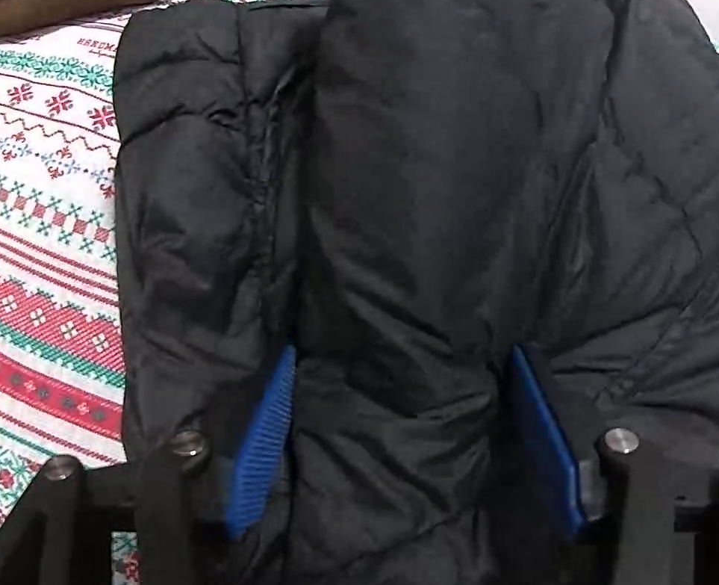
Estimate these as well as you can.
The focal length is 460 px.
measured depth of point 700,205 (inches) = 4.6
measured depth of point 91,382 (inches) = 6.1
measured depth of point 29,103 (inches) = 7.1
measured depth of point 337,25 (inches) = 4.2
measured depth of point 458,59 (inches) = 4.3
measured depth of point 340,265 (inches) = 4.3
